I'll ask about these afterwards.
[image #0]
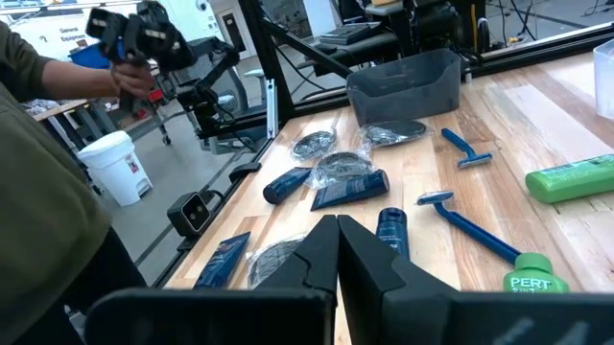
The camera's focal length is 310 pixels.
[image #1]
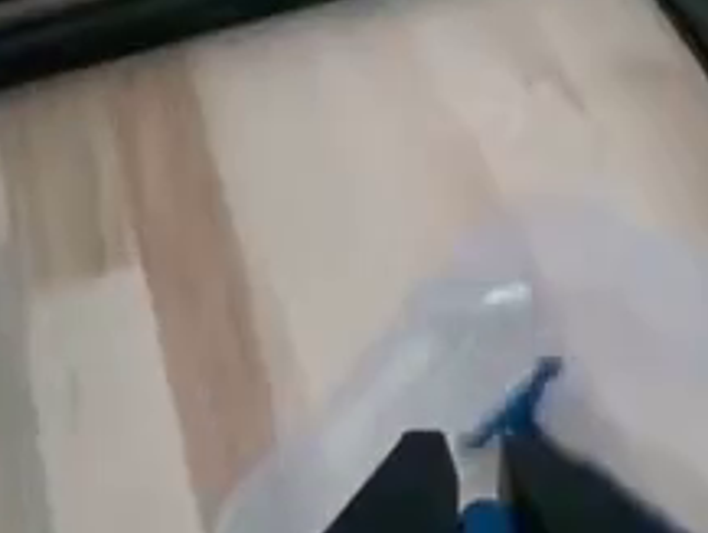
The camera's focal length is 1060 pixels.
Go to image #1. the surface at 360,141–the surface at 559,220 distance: 0.088 m
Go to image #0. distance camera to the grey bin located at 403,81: 0.674 m
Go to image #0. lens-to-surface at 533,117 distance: 0.437 m
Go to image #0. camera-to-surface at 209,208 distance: 0.510 m
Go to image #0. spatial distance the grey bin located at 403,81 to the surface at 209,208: 0.479 m
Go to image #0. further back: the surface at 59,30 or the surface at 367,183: the surface at 59,30
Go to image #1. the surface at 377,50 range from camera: 0.447 m
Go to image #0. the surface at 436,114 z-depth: 0.553 m
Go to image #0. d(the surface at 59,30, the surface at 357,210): 4.894 m
